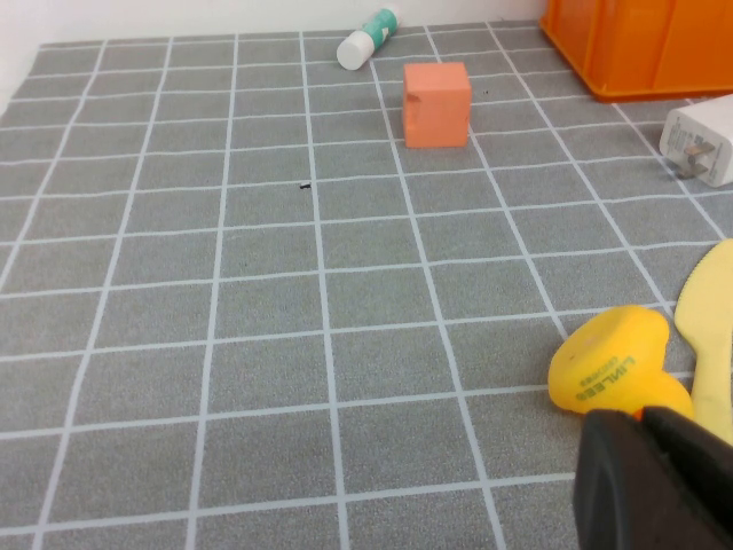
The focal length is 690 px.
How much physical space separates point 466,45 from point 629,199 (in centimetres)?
22.1

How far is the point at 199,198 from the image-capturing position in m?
0.375

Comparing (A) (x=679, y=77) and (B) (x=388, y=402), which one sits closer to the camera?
(B) (x=388, y=402)

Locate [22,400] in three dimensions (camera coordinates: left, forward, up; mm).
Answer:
(131, 269, -45)

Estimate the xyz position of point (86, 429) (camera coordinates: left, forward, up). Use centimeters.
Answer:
(10.2, 25.8, -5.4)

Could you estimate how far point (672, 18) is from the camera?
413 millimetres

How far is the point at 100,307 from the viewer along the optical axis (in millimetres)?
309

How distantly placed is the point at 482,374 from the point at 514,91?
0.855 ft

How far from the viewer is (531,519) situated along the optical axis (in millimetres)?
226

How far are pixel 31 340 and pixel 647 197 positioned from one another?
12.07 inches

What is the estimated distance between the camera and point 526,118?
438 millimetres

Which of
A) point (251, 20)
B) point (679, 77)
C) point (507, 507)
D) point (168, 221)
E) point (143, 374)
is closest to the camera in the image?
point (507, 507)

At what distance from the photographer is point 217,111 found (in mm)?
453

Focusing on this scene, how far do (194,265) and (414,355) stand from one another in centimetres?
11.9

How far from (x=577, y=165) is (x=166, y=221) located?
228 mm

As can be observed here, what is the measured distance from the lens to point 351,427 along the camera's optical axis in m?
0.255

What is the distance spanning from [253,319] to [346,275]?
0.049 meters

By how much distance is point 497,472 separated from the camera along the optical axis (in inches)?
9.44

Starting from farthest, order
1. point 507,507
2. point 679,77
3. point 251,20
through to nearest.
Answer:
point 251,20 → point 679,77 → point 507,507

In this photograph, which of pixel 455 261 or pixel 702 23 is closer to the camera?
pixel 455 261

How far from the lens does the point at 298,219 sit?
0.359 metres

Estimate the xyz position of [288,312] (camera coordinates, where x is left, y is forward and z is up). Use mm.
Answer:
(33, 304, -13)

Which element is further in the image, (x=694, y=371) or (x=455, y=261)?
(x=455, y=261)
